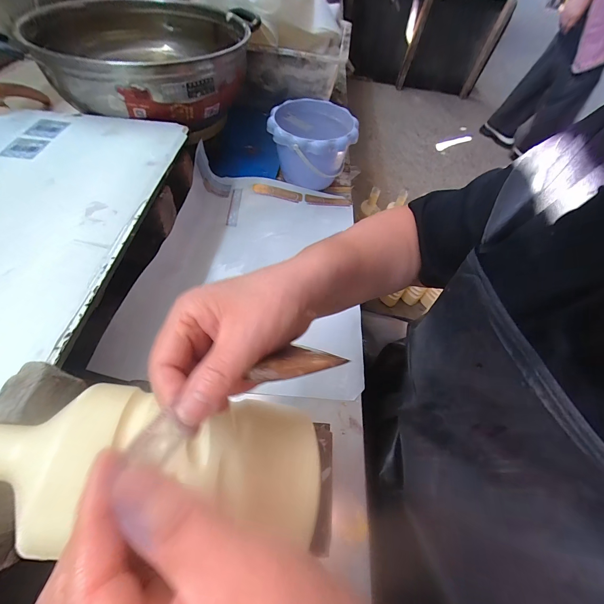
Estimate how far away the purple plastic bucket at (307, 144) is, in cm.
55.6
